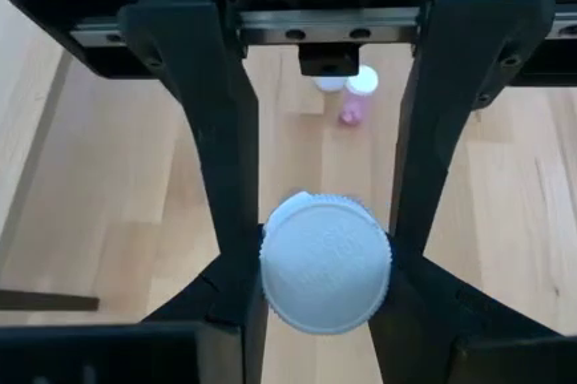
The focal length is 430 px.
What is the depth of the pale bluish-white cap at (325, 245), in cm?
8.5
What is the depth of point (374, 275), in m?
0.083
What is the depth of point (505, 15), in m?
0.102
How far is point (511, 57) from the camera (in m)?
0.114
